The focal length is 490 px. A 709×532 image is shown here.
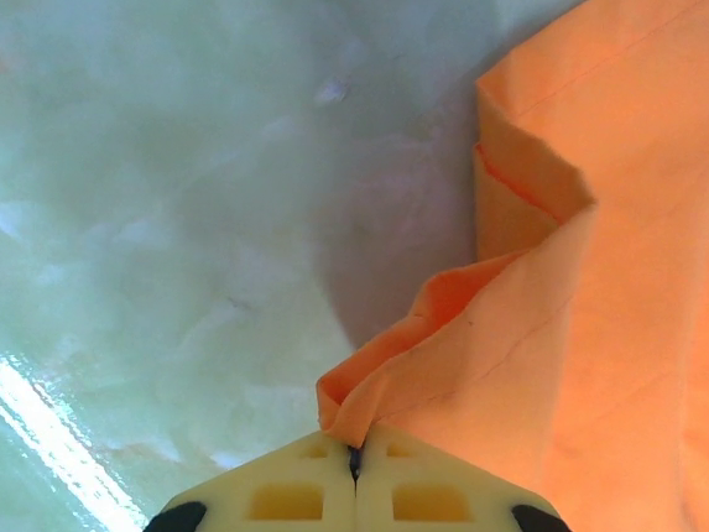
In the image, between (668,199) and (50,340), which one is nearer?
(50,340)

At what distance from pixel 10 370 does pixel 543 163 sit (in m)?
0.145

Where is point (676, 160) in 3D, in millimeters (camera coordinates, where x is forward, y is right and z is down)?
(171, 113, -37)

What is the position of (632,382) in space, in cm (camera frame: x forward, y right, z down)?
(18.4, 10.6, 4.5)

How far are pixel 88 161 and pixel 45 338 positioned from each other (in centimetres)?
4.4

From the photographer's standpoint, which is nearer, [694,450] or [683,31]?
[683,31]

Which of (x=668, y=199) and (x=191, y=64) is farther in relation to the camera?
(x=668, y=199)

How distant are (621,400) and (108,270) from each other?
18.2 centimetres

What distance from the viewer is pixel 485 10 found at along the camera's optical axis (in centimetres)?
14.2

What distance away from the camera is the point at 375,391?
9.3 centimetres

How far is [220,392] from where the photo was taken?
136mm

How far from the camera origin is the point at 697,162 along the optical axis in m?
0.173

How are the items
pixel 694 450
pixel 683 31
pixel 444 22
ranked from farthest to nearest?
pixel 694 450 → pixel 683 31 → pixel 444 22

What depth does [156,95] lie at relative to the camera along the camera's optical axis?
0.377 feet

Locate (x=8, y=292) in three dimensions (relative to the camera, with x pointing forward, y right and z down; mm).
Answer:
(112, -81, 6)

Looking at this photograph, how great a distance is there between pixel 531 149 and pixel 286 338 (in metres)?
0.087

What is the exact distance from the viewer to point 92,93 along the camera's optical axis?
11.0cm

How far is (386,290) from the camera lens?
149mm

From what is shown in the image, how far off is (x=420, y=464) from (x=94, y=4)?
116 mm

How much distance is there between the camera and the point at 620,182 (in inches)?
6.56

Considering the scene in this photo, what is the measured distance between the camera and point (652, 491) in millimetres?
197

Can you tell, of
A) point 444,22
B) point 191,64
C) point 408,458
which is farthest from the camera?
point 444,22

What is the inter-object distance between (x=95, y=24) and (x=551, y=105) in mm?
128
